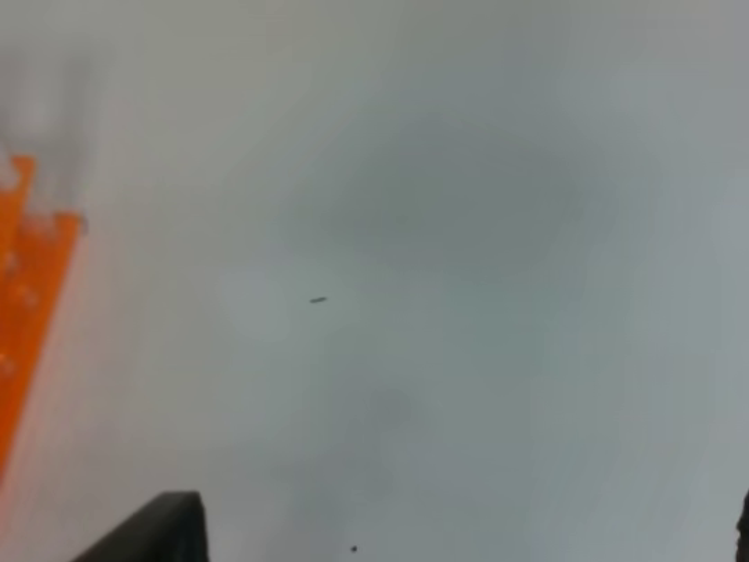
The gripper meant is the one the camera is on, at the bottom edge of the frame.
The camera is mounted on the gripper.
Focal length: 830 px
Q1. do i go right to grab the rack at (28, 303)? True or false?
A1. False

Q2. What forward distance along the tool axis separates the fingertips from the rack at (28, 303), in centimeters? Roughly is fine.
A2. Something like 25 cm.

